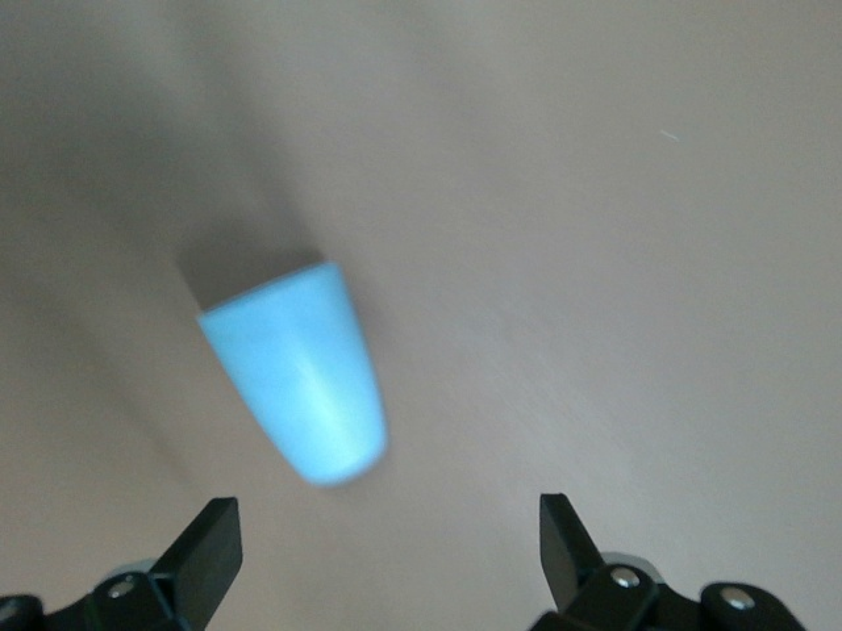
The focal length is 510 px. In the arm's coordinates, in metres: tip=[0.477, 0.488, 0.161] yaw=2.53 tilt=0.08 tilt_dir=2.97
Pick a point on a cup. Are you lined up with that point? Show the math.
Cup: pixel (304, 388)
Spot straight below the gripper: (387, 393)
Offset right in the image ≈ -0.041 m
Offset up in the image ≈ 0.019 m
Image right, in the arm's axes = (cos(yaw), sin(yaw)) = (cos(2.53), sin(2.53)) = (-0.819, 0.574)
Image up, in the arm's axes = (-sin(yaw), cos(yaw)) = (-0.574, -0.819)
Move = offset right × image right + offset up × image up = -0.041 × (-0.819, 0.574) + 0.019 × (-0.574, -0.819) = (0.023, -0.039) m
Target = tip + move = (0.477, 0.488) + (0.023, -0.039) = (0.500, 0.449) m
Distance to move = √(0.023² + (-0.039)²) = 0.045 m
Lined up (within 0.02 m)? 0.045 ≥ 0.02, so no
